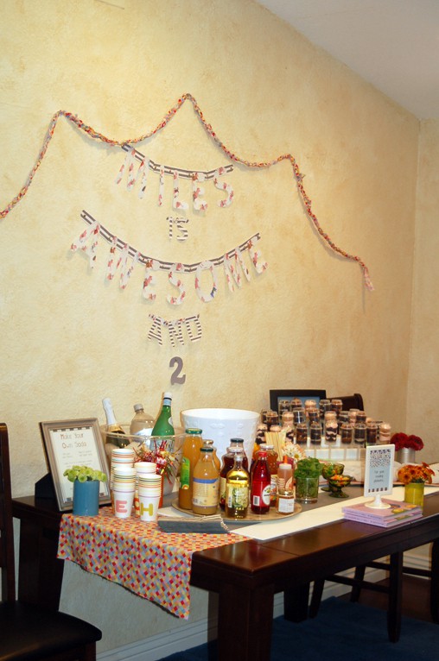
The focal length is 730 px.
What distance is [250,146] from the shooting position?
308cm

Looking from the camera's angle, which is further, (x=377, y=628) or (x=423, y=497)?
(x=377, y=628)

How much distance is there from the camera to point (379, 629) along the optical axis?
128 inches

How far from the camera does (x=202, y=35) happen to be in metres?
2.83

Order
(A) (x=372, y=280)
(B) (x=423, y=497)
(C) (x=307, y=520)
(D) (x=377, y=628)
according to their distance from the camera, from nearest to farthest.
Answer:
(C) (x=307, y=520) < (B) (x=423, y=497) < (D) (x=377, y=628) < (A) (x=372, y=280)

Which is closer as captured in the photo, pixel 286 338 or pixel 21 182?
pixel 21 182

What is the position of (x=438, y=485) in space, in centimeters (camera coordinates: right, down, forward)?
(83, 59, 275)

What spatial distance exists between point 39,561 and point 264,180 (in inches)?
72.3

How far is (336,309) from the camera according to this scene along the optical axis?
3.67 m

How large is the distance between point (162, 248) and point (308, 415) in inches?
33.6

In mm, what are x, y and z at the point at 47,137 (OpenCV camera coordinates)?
(-537, -601, 2264)

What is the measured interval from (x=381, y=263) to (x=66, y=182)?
7.24 feet

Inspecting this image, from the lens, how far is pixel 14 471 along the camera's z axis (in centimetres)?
222

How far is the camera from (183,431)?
237cm

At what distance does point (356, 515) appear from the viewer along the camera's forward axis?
82.4 inches

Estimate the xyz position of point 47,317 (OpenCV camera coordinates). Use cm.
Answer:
(-54, -4, 229)

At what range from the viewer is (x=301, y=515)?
2.13 meters

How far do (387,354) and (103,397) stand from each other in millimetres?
2139

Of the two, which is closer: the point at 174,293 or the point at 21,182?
the point at 21,182

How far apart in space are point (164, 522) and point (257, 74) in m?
2.02

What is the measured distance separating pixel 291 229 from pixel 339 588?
6.06ft

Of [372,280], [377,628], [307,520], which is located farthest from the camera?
[372,280]

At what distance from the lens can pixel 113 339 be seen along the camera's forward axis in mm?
2504
